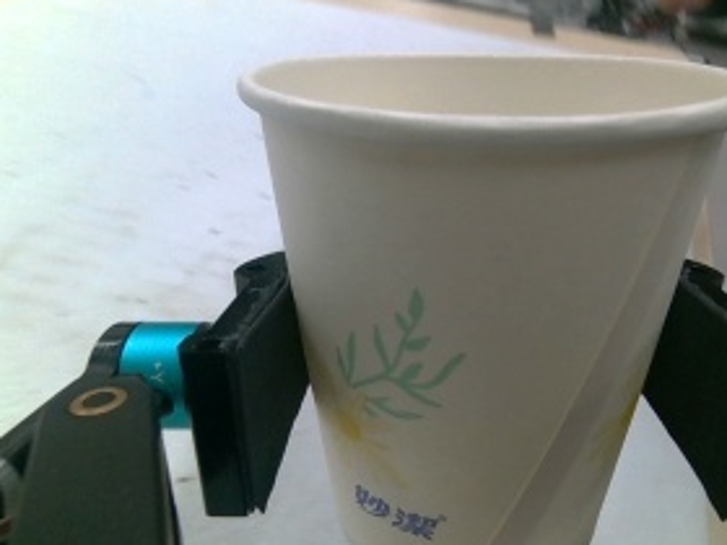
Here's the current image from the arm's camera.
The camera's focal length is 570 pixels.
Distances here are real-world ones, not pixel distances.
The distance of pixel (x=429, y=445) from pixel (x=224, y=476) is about 2.9 centimetres.
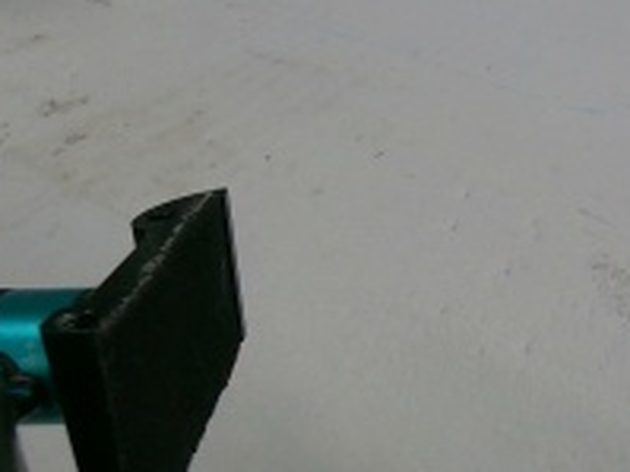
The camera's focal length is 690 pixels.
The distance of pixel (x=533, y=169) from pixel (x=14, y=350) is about 21.6 centimetres.
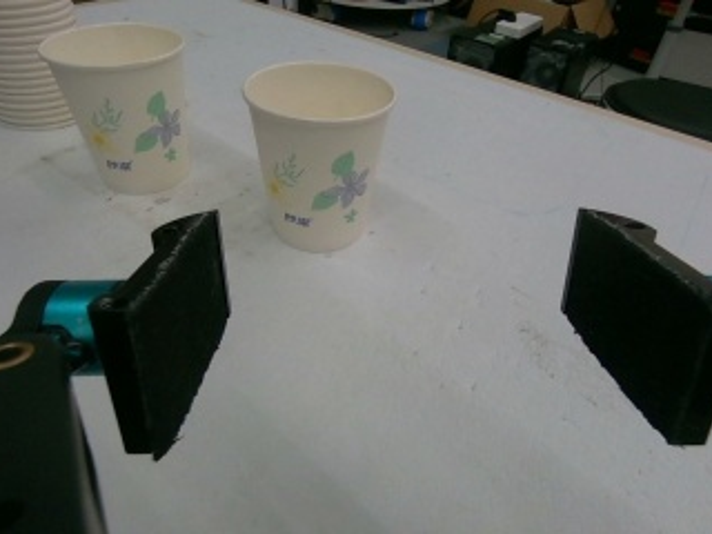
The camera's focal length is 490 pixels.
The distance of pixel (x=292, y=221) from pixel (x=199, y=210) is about 7.0 centimetres.
